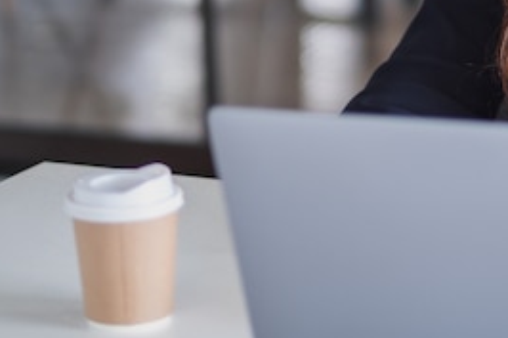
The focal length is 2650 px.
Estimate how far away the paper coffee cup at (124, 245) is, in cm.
205.8
